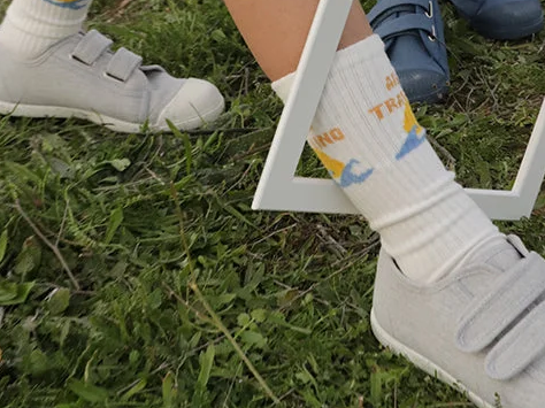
Subtracting the depth of the white ribbed sock at [392, 164] from that of the navy blue sneaker at [414, 40] gives 31.0 cm.
Between point [176, 228] and point [423, 299], the one closer to the camera is point [423, 299].
The camera is separated from the grey canvas sneaker at [532, 354] by 76.8 cm.
The z-distance from the camera to point [235, 149] is 105.9 cm.
Point [323, 308] has a depth from the camera of 89.1 cm.
